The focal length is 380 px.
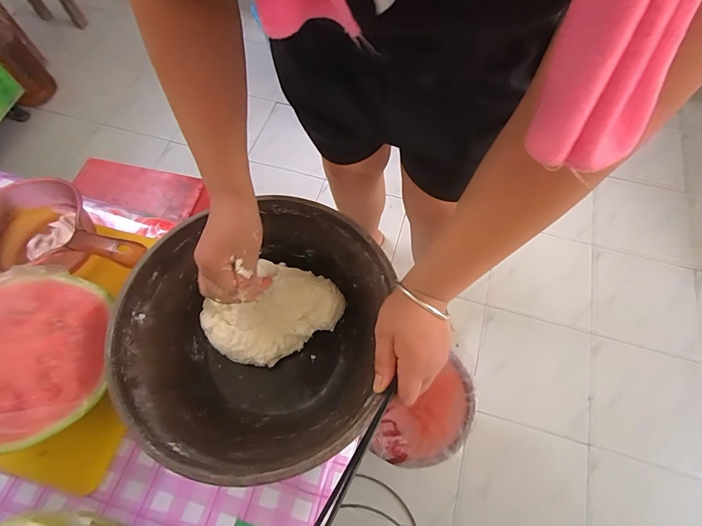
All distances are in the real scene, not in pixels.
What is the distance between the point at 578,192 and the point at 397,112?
1.091ft

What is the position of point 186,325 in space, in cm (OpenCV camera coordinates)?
(-21.8, 8.3, 49.6)

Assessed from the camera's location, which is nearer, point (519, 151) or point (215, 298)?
point (519, 151)

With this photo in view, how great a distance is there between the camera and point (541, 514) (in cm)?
90.4

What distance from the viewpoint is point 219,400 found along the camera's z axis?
0.476 metres

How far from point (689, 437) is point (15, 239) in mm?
1491

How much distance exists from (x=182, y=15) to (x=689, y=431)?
1.341 metres

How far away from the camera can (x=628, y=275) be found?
1142 millimetres

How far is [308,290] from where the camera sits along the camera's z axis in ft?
1.575

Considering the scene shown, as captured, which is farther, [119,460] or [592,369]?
[592,369]

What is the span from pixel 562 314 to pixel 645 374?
0.240m

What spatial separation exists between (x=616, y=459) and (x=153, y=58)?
4.022ft

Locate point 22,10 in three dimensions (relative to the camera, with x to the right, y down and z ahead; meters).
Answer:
(-1.438, -1.104, 1.632)

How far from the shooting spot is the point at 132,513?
434mm

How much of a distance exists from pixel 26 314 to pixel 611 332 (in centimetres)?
127.3

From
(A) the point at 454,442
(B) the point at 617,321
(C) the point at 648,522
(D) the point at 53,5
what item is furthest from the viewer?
(D) the point at 53,5

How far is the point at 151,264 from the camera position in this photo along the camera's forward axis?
449 millimetres

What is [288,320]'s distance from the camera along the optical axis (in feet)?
1.525

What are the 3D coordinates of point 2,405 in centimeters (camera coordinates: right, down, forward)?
(-35.5, 14.5, 38.0)

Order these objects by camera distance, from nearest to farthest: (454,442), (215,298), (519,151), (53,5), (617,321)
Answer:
1. (519,151)
2. (215,298)
3. (454,442)
4. (617,321)
5. (53,5)

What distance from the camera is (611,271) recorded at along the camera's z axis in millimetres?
1138

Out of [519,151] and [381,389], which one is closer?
[519,151]

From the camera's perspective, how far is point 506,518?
35.15 inches
